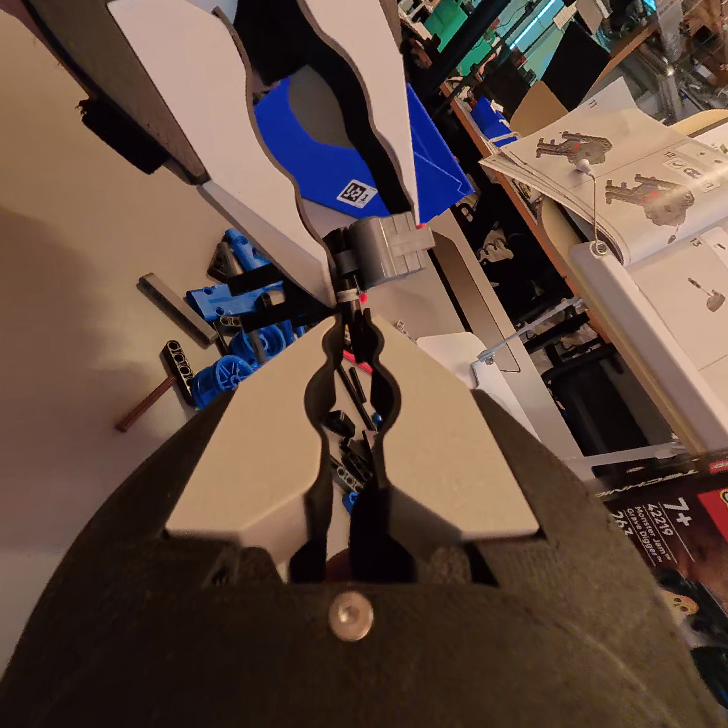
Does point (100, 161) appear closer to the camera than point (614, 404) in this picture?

Yes

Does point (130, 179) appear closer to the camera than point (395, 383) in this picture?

No

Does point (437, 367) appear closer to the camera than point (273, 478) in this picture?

No

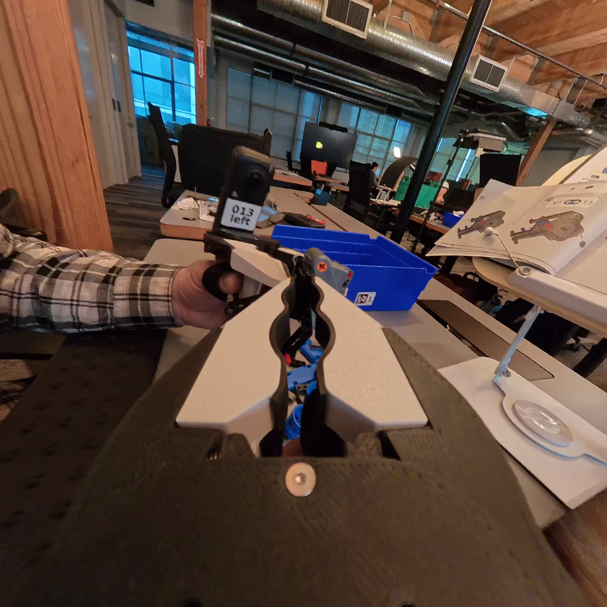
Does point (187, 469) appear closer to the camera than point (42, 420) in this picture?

Yes

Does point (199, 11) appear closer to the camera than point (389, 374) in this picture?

No

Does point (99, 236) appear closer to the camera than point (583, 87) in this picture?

Yes

